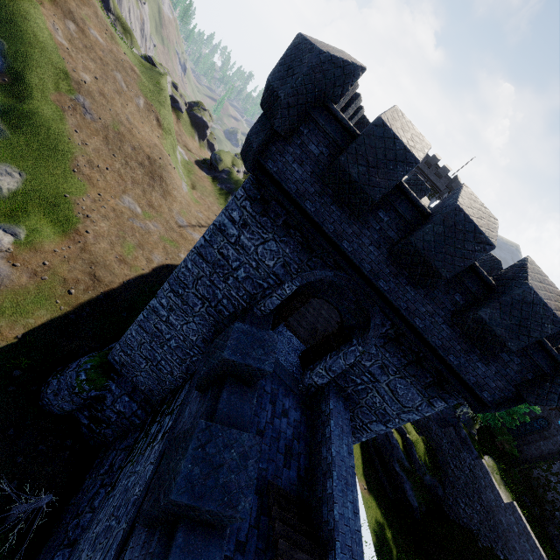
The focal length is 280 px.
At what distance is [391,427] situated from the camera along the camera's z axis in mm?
10188

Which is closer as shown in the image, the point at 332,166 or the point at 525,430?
the point at 332,166

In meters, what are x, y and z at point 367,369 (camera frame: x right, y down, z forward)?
(2.99, 3.05, 9.53)

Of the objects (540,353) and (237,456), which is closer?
(237,456)

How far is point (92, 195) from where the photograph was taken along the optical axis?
22484 millimetres

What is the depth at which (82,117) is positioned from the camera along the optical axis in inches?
969

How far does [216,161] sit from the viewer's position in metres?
45.4

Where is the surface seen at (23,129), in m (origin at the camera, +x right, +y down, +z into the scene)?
(-19.06, -11.14, 20.78)

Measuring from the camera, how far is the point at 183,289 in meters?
10.7

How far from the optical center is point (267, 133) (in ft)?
23.4

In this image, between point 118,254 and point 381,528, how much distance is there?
28843mm

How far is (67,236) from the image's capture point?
62.6 ft

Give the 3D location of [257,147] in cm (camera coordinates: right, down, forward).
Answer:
(-59, -348, 734)

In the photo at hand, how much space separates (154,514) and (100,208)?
76.1 feet

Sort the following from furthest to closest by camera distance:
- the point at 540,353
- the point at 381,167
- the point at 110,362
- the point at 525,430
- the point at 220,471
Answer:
the point at 525,430 → the point at 110,362 → the point at 540,353 → the point at 381,167 → the point at 220,471

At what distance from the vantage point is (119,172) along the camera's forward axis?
83.5 ft

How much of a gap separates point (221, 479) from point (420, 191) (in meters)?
16.3

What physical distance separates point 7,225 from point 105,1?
1727 inches

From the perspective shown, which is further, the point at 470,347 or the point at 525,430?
the point at 525,430

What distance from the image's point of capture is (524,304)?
648 centimetres

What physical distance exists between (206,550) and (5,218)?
73.3ft

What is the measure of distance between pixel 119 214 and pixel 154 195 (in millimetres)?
5383

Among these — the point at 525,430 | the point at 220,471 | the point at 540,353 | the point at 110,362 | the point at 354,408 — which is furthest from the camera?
the point at 525,430
